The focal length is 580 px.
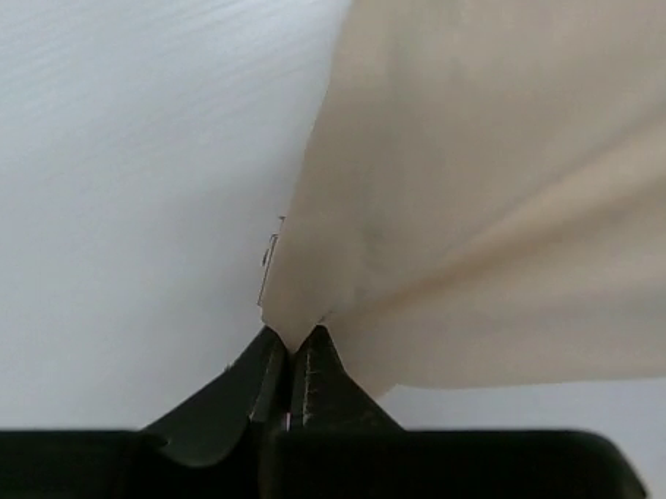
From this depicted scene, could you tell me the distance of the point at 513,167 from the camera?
200mm

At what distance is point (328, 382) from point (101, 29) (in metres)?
0.171

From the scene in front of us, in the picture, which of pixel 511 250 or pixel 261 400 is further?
pixel 511 250

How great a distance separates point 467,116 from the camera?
196 mm

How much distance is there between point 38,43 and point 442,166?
154mm

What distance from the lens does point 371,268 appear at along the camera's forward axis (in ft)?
0.696

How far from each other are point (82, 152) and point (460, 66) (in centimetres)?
14.5

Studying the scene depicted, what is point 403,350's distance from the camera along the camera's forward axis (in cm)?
23.0

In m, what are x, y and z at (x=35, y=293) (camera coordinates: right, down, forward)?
(-0.129, 0.019, 0.244)

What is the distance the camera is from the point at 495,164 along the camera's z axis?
200 millimetres

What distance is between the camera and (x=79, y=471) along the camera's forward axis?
32 mm

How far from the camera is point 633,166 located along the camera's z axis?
0.659 ft

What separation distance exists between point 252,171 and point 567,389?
0.163 m

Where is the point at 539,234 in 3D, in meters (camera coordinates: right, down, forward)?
(0.075, -0.005, 0.212)

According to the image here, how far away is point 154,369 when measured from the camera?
0.255 metres

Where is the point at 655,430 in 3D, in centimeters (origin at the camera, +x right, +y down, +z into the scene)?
(14.6, 8.2, 25.9)

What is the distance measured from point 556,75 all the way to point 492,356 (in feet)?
0.371

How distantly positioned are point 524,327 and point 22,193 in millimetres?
211

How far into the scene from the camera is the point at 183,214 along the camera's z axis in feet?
0.757

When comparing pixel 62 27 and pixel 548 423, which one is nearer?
pixel 62 27

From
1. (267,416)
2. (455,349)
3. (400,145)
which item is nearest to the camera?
(267,416)

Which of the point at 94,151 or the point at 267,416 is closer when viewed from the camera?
the point at 267,416

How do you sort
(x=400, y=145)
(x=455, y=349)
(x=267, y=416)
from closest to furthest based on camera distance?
(x=267, y=416), (x=400, y=145), (x=455, y=349)
